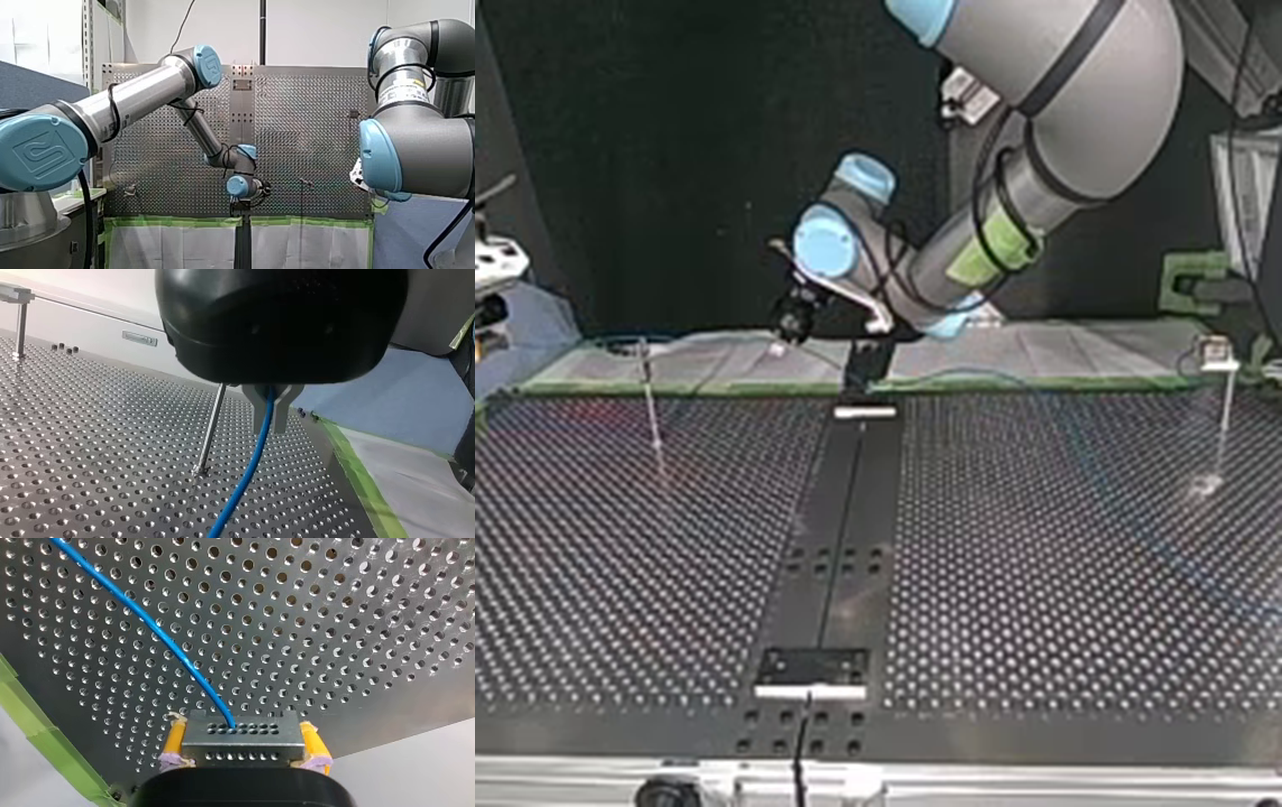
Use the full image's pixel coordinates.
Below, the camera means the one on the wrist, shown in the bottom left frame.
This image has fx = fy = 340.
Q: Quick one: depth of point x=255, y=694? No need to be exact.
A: 324 millimetres.
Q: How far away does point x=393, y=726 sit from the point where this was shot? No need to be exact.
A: 332 millimetres.
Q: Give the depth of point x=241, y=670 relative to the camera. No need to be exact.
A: 312 millimetres.
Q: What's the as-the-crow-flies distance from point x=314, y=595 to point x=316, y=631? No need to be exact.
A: 31 millimetres.
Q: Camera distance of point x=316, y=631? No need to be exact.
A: 288 millimetres.
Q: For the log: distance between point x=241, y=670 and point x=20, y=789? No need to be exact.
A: 332 millimetres.
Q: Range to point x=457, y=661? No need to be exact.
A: 295 millimetres.
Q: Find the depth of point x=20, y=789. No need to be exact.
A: 424 millimetres.
